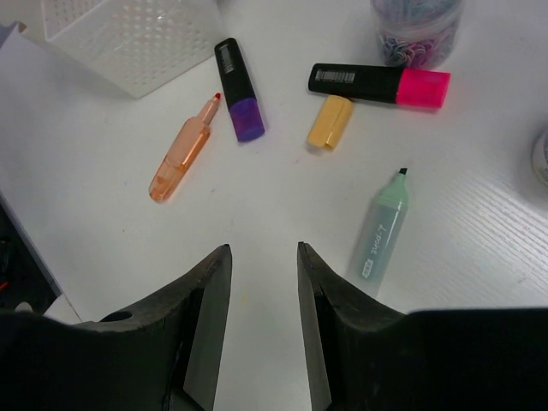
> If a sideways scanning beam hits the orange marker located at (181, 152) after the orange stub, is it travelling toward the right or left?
left
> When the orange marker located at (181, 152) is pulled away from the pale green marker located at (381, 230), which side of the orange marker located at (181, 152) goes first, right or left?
left
